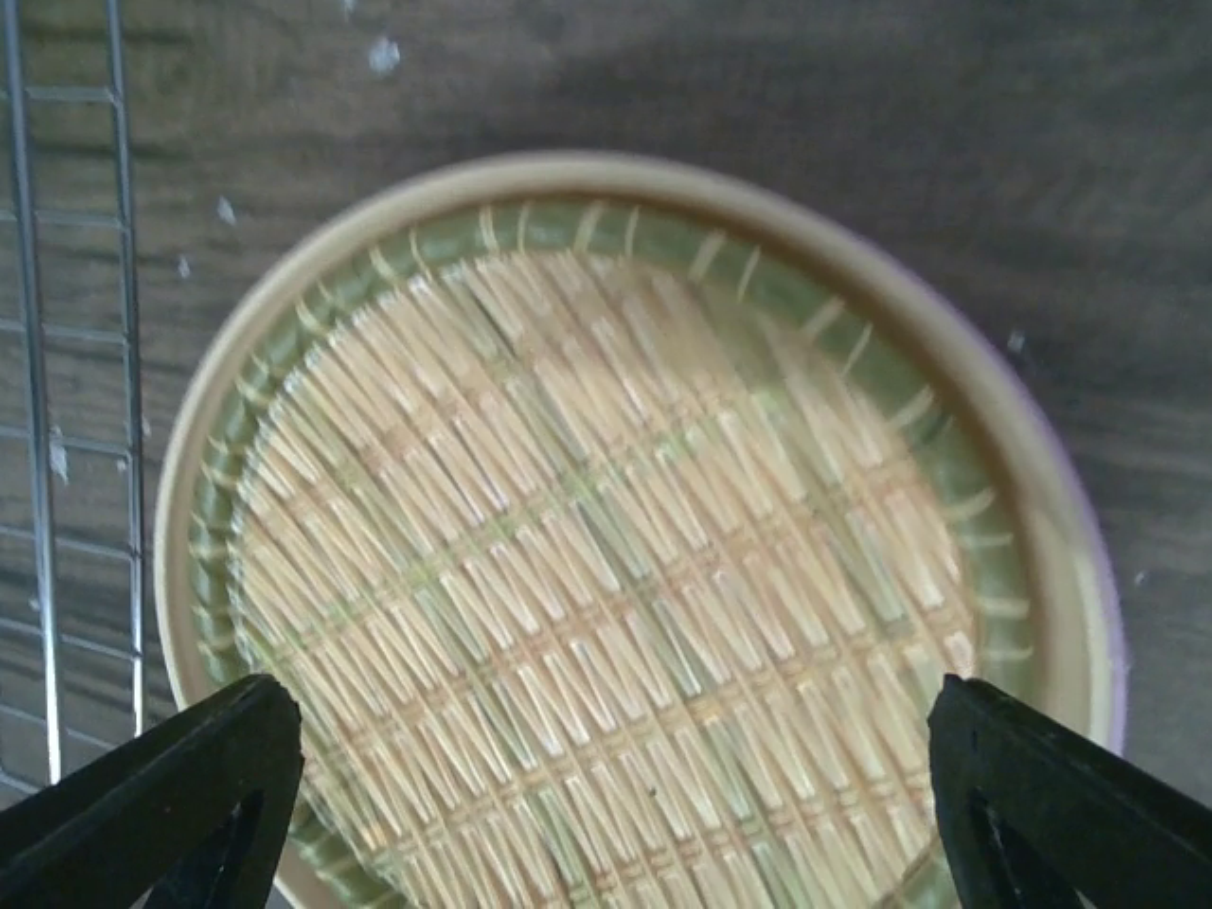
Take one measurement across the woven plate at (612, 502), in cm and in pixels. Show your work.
Actual size ~ 19.0 cm
Edges: (158, 528), (1093, 533)
Apparent size = sqrt((1093 - 158)**2 + (533 - 528)**2) = 935 px
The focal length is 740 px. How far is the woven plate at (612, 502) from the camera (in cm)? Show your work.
Depth = focal length * actual size / apparent size = 740 * 19.0 / 935 = 15.0 cm
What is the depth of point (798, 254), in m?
0.124
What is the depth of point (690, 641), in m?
0.154
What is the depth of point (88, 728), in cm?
26.4
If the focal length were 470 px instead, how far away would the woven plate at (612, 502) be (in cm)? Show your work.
Depth = focal length * actual size / apparent size = 470 * 19.0 / 935 = 9.6 cm
